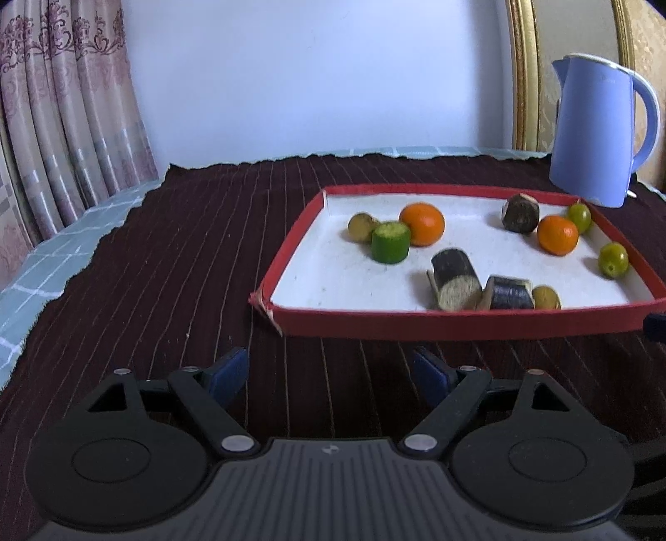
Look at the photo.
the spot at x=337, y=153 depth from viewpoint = 59.9 cm.
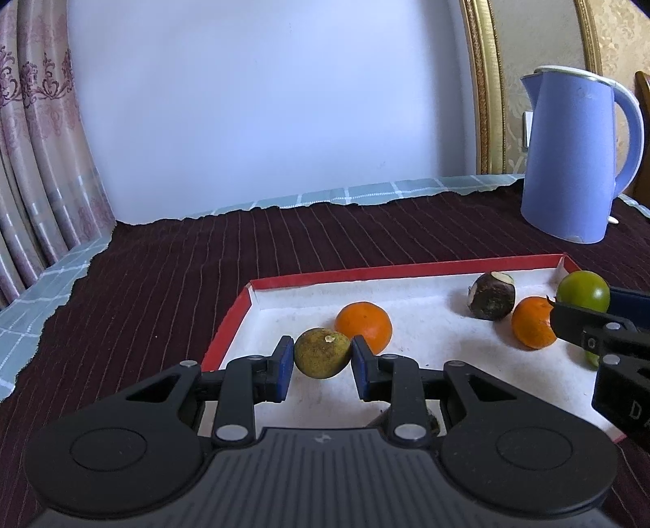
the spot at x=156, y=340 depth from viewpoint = 27.2 cm.
